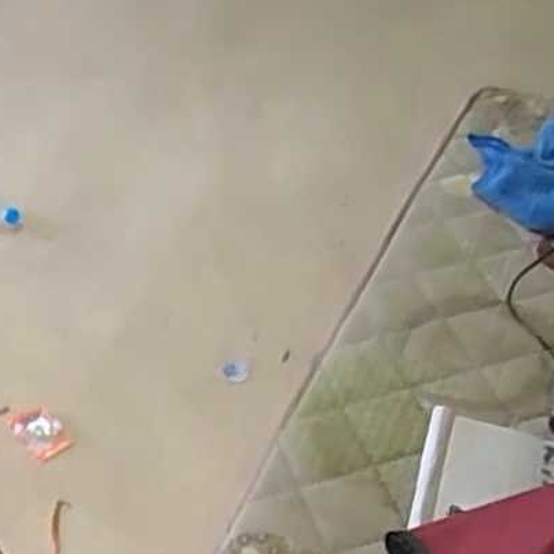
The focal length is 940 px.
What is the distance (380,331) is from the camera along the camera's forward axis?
0.773m

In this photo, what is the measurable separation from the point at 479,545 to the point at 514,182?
424 mm

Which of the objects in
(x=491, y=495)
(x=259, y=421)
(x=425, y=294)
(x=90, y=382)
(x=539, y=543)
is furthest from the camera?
(x=90, y=382)

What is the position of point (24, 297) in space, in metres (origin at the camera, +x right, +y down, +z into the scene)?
(-0.528, 0.048, 2.024)

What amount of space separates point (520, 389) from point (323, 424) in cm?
15.7

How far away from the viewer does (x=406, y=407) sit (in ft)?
2.318

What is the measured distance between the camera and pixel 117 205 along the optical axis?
2240 millimetres

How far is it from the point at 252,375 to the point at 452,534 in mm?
1211

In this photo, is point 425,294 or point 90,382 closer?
point 425,294

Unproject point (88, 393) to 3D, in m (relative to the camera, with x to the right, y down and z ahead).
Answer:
(-0.376, 0.236, 1.895)

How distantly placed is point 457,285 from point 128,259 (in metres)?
1.334

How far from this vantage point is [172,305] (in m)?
1.945

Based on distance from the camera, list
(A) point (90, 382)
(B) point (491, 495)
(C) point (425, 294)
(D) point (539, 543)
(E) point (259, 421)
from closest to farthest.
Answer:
(D) point (539, 543), (B) point (491, 495), (C) point (425, 294), (E) point (259, 421), (A) point (90, 382)

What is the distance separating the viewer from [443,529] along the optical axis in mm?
580

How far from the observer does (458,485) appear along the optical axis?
2.054ft

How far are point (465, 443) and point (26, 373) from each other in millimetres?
1425

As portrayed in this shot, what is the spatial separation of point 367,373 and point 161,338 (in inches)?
48.03

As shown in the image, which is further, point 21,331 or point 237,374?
point 21,331

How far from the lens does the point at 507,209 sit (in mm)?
884

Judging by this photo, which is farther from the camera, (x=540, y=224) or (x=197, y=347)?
(x=197, y=347)

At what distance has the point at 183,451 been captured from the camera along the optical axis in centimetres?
174.3

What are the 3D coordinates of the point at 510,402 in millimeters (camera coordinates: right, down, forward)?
(179, 95, 701)

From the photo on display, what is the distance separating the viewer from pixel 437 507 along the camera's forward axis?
614mm
